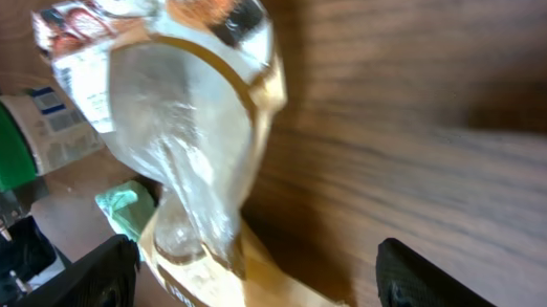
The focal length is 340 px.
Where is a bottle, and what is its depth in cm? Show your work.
Position in the image: (28, 132)
Edges: (13, 95), (47, 172)
Size in the image = √((47 - 13)² + (172 - 95)²) = 84 px
Actual size ≈ 6.0 cm
Distance from the camera = focal length · actual size / size in the image = 340 · 6.0 / 84 = 24.3 cm
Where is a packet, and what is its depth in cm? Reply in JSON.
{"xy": [160, 52], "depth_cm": 12.9}
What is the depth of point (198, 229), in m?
0.155
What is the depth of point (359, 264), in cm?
16.1
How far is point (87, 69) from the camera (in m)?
0.148
